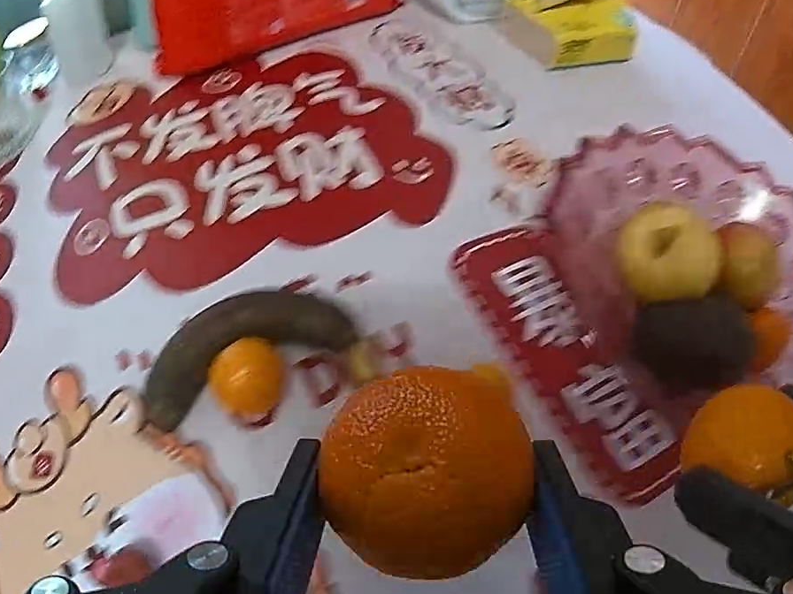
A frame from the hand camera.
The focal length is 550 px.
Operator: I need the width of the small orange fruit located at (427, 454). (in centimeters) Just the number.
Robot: 4.2
